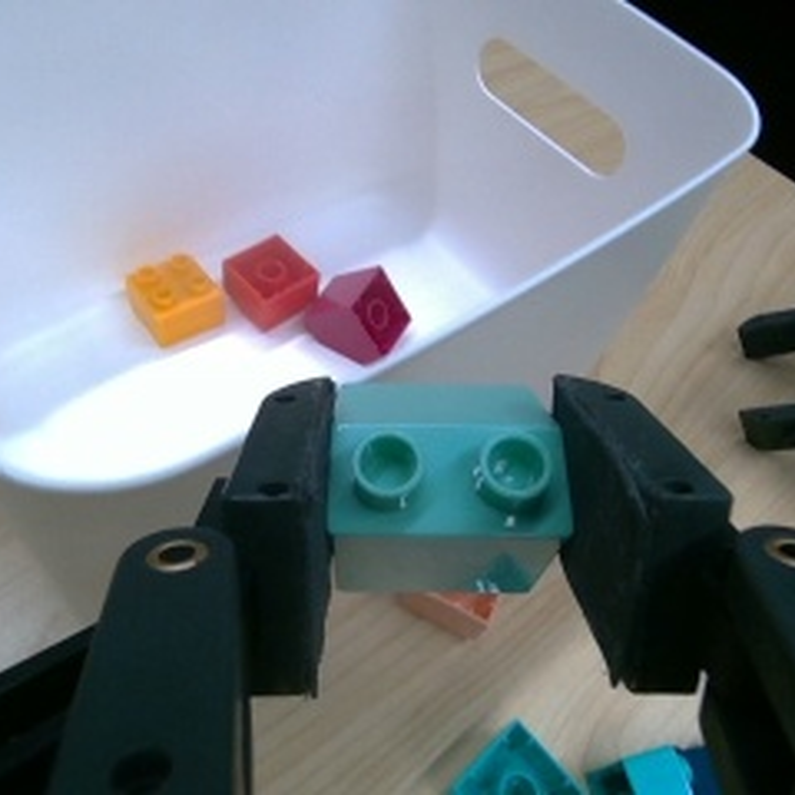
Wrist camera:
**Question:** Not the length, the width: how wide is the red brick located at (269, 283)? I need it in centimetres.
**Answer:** 3.9 centimetres

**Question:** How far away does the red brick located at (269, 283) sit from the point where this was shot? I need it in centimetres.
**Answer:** 32.2 centimetres

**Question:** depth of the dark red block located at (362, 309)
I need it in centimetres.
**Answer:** 31.2 centimetres

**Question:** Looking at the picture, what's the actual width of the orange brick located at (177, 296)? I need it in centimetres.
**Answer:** 3.4 centimetres

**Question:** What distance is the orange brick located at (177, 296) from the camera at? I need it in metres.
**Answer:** 0.309 metres

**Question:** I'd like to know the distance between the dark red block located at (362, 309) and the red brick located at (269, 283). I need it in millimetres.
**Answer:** 45 millimetres

